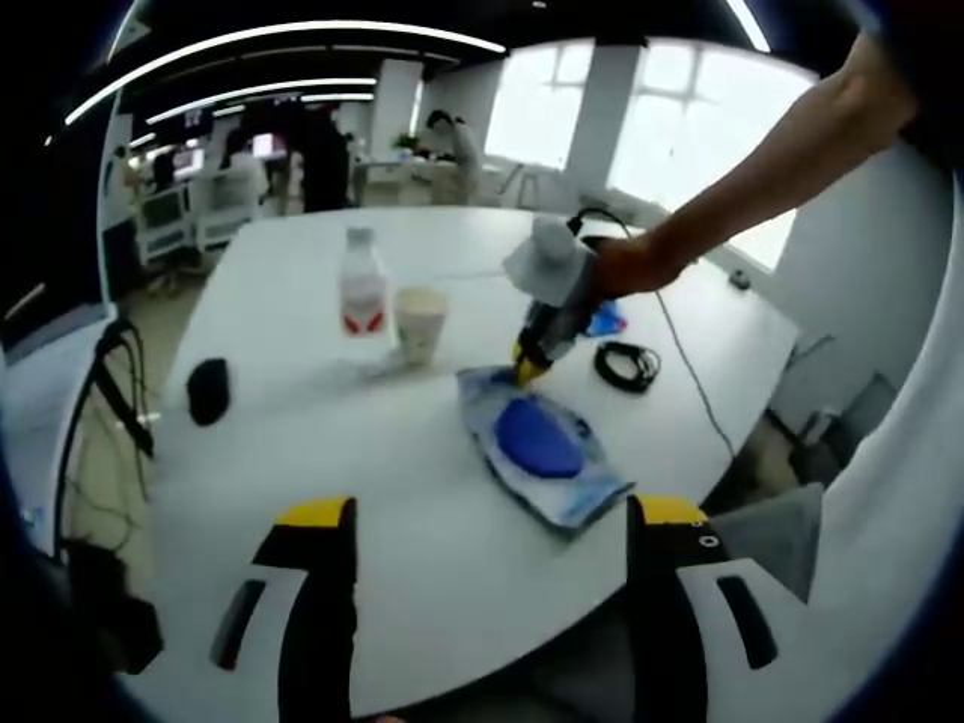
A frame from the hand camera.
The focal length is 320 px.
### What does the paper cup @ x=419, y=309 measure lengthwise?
9.2 cm

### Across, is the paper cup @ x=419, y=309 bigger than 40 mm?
Yes

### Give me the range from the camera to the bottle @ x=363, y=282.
29.1 cm

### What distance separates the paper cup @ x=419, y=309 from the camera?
34.8 cm

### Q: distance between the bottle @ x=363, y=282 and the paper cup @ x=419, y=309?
7.6 cm

